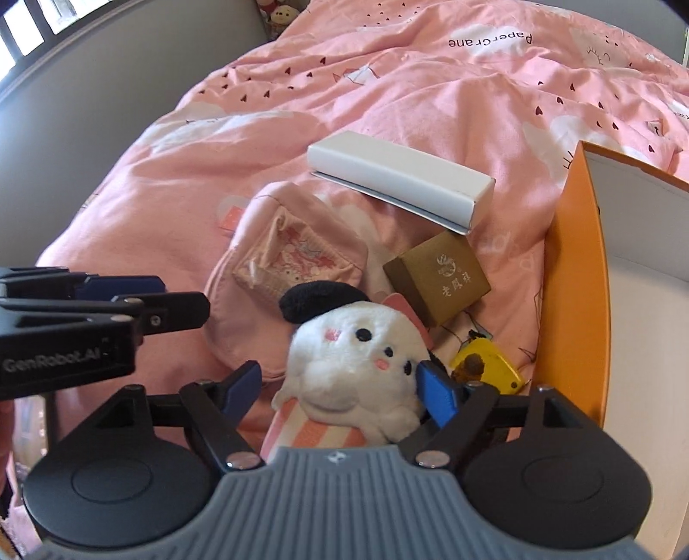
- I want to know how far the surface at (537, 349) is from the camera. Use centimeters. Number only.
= 22.0
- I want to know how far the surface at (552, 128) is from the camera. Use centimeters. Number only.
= 29.1
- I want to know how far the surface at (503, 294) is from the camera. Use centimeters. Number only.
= 24.4
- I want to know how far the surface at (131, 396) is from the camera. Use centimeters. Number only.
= 7.4
